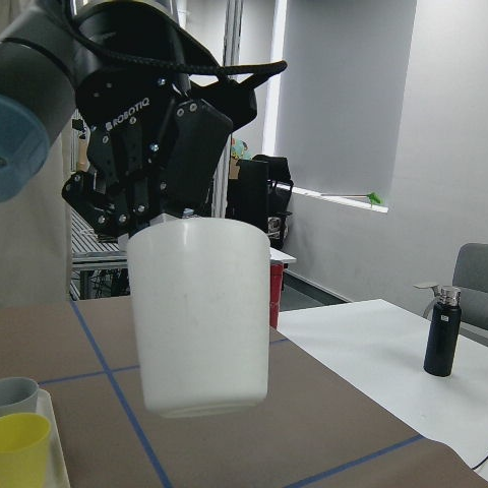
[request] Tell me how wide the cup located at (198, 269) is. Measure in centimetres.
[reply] 7.8
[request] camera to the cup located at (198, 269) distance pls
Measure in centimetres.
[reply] 26.0
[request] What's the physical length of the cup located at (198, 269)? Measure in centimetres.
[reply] 11.1
